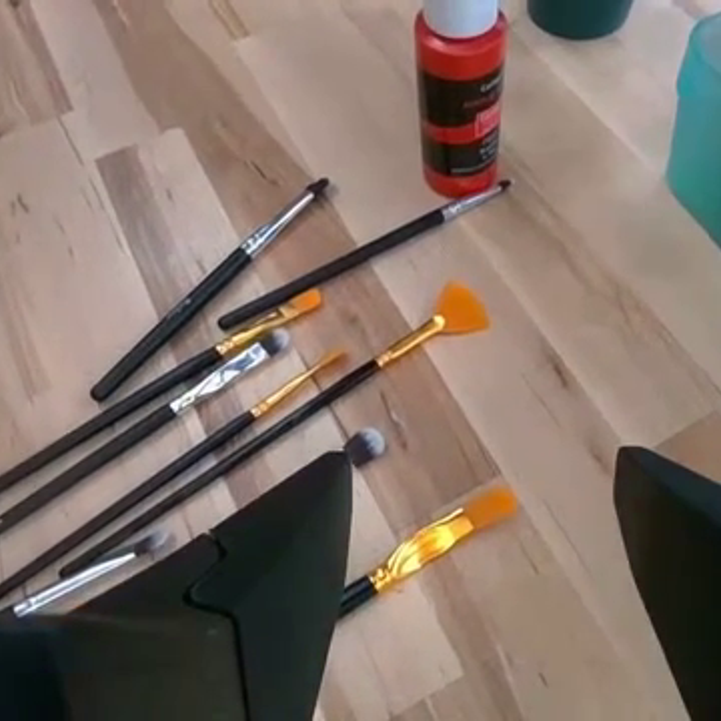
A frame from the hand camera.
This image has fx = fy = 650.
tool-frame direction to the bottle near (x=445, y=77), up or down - up
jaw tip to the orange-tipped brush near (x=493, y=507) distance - 11.4 centimetres
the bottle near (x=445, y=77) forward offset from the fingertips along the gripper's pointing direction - 16.2 centimetres
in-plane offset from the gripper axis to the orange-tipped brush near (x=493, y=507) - right 0.9 centimetres / down 6.7 centimetres
